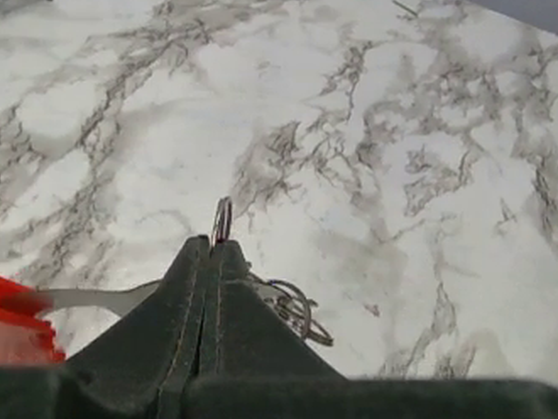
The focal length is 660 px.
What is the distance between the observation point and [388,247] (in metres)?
0.381

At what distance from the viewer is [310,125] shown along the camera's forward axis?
17.62 inches

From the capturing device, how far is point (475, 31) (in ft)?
1.967

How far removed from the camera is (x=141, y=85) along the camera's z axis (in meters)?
0.439

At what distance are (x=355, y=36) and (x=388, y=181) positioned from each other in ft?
0.581

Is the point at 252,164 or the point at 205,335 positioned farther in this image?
the point at 252,164

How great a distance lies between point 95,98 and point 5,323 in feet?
0.922

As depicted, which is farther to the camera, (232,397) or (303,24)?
(303,24)

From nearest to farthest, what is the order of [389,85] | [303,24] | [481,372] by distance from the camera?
[481,372]
[389,85]
[303,24]

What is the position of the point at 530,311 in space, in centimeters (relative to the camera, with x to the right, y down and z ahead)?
(13.6, 5.5, 37.0)

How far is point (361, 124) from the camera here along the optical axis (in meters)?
0.461

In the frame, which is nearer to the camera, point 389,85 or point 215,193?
point 215,193

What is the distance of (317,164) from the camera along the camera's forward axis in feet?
1.376

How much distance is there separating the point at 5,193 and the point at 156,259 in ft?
0.298

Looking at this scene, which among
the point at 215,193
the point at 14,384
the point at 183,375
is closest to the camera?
the point at 14,384

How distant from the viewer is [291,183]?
403 millimetres

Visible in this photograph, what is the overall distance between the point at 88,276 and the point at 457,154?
0.866 feet

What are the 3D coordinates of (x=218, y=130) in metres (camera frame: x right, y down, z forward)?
(-0.039, -0.051, 0.422)

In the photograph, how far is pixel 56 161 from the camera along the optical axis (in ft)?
1.223

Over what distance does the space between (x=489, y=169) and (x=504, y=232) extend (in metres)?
0.059

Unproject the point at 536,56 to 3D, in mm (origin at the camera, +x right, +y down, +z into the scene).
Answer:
(227, -135, 588)

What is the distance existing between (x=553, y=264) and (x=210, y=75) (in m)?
0.255

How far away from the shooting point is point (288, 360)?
3.28 inches
